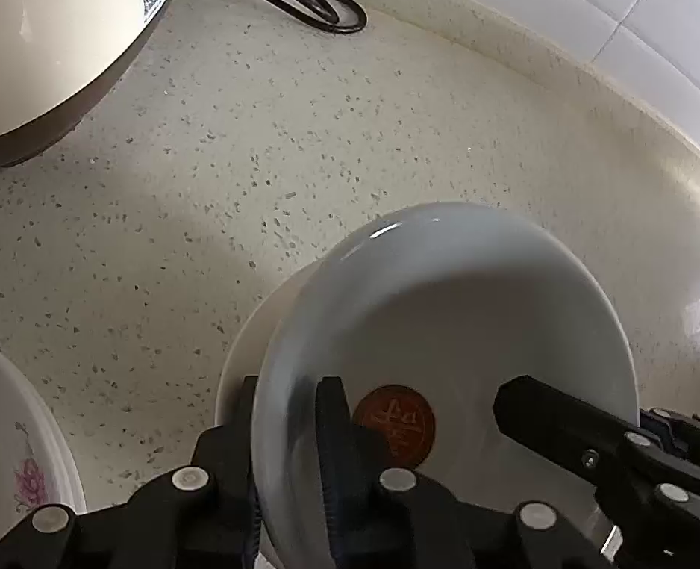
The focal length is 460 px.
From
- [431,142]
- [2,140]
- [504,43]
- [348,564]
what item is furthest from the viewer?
[504,43]

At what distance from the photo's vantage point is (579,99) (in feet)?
1.252

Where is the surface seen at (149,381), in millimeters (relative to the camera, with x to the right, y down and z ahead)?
(-82, 41, 174)

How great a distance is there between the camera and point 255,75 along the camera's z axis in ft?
0.869

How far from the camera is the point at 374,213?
24.8cm

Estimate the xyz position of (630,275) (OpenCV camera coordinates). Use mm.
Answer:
(219, -4, 307)

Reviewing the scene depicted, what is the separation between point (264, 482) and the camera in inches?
3.14

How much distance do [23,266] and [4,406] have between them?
0.254ft

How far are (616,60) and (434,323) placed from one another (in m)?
0.386

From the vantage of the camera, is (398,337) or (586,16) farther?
(586,16)

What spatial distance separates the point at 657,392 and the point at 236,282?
0.294 metres

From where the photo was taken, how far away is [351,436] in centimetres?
9.0

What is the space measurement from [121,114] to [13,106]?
3.21 inches

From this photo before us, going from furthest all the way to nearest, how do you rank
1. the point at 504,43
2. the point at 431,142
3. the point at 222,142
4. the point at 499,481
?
the point at 504,43 → the point at 431,142 → the point at 222,142 → the point at 499,481

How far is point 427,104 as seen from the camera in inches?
12.03

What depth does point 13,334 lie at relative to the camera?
0.520 ft

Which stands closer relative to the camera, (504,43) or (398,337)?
(398,337)

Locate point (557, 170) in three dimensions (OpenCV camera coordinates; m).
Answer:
(0.165, -0.086, 0.326)

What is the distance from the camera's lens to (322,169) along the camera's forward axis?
24.8 centimetres

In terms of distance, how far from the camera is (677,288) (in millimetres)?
329

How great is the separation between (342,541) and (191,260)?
16.2 cm

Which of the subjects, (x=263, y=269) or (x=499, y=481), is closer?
(x=499, y=481)

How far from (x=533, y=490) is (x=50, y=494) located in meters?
0.155
